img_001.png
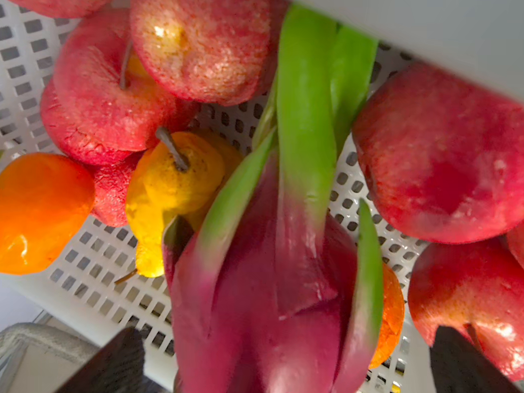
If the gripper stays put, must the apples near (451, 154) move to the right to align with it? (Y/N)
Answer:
N
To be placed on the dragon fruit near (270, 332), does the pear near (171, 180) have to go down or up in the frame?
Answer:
down
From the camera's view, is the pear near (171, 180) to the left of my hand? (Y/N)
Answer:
Y
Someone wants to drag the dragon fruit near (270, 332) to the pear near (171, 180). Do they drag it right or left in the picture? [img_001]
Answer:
left
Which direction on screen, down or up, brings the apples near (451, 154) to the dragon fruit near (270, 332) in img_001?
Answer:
down
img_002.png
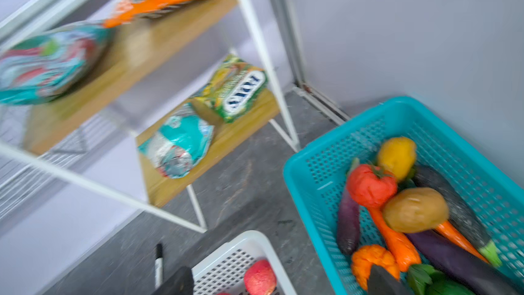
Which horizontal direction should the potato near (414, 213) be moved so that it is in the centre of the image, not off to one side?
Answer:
left
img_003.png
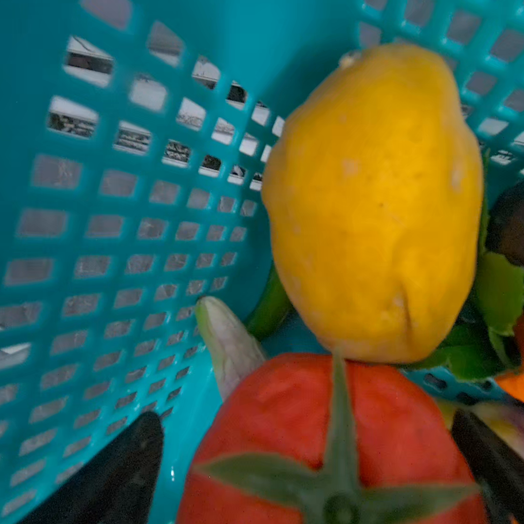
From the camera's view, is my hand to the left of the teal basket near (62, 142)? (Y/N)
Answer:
N
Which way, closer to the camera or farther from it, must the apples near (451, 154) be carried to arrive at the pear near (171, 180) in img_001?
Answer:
farther
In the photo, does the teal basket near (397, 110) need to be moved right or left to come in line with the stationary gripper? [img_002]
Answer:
left
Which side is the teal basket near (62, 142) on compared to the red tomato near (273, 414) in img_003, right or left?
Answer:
left
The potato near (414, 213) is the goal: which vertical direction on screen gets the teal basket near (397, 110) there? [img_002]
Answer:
down
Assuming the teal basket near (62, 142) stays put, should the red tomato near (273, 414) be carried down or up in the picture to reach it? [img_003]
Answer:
up
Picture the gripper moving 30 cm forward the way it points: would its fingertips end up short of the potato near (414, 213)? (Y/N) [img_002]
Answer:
N
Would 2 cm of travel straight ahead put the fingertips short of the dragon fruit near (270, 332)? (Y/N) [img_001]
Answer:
N
